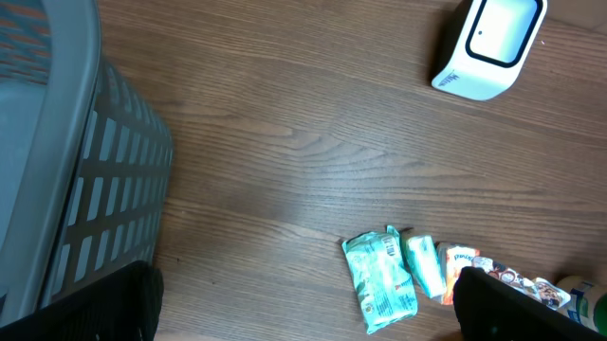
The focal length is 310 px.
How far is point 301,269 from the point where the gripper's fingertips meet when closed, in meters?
0.322

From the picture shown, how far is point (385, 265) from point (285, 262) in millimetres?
127

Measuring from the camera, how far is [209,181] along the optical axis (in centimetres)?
39.5

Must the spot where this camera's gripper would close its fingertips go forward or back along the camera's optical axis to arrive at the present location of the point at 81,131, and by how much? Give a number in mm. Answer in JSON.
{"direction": "forward", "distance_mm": 31}

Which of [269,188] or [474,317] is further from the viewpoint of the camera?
[269,188]

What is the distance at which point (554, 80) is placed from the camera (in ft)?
1.481

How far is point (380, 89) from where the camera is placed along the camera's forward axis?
0.423 meters

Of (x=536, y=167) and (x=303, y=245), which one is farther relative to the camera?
(x=536, y=167)

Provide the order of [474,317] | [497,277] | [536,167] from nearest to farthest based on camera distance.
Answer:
[474,317], [497,277], [536,167]

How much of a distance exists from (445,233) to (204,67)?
39.4 cm

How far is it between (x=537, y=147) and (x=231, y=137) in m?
0.436

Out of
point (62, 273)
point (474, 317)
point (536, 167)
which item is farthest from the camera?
point (536, 167)

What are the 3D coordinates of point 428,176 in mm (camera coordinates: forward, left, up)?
(426, -170, -7)

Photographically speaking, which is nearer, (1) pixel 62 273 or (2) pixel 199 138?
(1) pixel 62 273

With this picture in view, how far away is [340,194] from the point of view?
41.2cm

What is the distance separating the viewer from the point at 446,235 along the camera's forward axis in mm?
426

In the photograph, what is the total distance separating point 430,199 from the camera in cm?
42.5

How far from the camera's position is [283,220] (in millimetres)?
403

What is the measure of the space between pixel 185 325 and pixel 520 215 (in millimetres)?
482

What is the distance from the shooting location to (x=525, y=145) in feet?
1.454

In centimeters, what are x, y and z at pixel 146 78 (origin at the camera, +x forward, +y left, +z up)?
(39.1, 20.3, 11.9)

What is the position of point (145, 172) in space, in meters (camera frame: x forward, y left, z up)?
(0.272, 0.142, -0.001)

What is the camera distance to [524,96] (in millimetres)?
445

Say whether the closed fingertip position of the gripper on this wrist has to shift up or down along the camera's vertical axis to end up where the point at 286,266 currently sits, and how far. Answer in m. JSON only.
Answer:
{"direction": "down", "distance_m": 0.091}

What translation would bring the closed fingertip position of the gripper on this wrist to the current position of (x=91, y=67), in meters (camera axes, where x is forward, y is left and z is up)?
(0.029, 0.086, 0.076)

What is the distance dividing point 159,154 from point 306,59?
225mm

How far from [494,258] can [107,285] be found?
0.487 meters
